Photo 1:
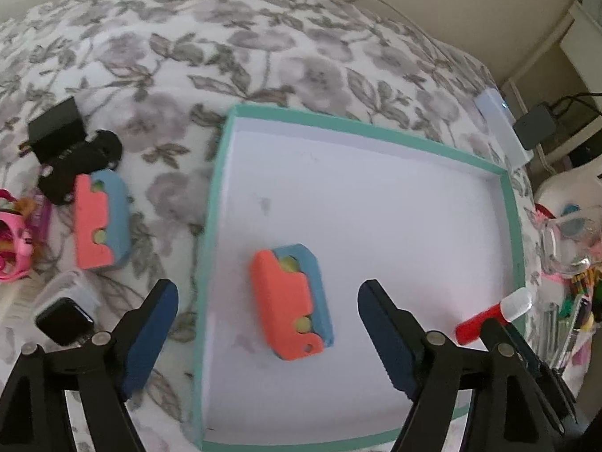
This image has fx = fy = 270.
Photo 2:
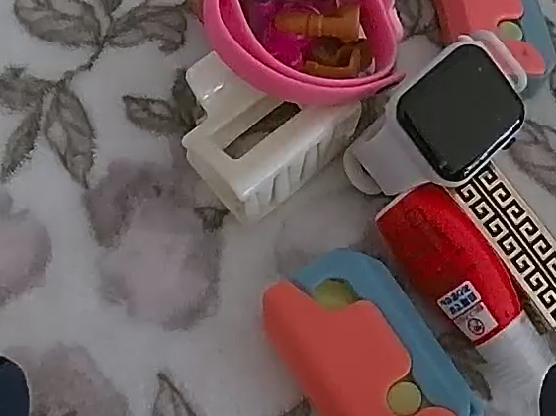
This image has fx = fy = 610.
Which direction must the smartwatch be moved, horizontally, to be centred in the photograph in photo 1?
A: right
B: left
A: right
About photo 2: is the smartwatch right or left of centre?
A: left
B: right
B: right
